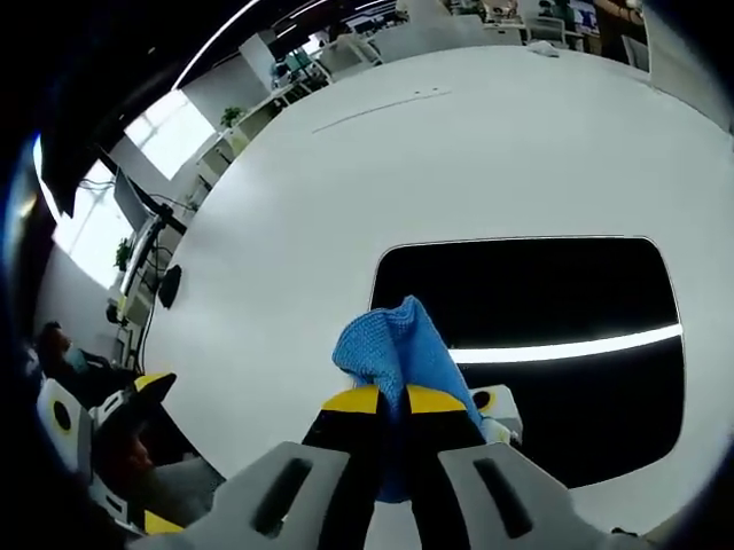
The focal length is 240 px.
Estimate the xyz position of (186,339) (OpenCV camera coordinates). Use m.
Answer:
(-0.287, 0.090, 0.262)

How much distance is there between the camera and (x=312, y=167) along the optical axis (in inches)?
12.55

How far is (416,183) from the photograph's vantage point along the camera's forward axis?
0.698 ft

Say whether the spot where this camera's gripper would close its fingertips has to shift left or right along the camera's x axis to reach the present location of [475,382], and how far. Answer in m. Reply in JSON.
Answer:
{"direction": "right", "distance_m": 0.040}

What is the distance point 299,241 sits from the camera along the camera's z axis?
239mm

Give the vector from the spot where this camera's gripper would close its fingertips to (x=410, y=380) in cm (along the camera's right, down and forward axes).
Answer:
(0.3, -0.6, -1.8)

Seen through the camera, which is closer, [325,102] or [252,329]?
[252,329]

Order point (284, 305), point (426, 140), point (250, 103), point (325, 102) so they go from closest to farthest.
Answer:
point (284, 305) < point (426, 140) < point (325, 102) < point (250, 103)

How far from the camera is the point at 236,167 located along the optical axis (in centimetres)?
57.7

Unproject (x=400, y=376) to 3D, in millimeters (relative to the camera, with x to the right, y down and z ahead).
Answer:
(9, 45, 105)

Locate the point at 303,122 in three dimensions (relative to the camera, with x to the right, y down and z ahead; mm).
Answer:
(-205, -414, 515)

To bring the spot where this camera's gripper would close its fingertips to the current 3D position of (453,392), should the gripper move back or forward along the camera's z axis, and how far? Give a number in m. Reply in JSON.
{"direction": "back", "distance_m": 0.025}

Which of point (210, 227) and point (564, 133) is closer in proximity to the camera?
point (564, 133)

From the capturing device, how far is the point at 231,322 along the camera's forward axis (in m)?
0.228

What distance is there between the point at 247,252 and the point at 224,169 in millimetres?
4886

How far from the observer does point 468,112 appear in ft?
0.825

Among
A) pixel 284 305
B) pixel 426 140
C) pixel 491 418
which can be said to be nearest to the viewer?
pixel 491 418

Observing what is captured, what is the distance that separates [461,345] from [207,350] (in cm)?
28.0

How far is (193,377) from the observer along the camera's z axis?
0.219 metres

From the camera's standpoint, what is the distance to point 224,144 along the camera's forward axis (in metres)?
3.300

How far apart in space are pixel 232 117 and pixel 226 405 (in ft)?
15.781

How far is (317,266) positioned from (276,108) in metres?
4.557

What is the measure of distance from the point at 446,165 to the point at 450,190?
0.127 feet

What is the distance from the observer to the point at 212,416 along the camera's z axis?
0.180 meters

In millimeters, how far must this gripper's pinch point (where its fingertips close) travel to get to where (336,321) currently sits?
69

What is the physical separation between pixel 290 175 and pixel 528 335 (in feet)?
1.223

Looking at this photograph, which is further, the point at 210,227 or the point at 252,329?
the point at 210,227
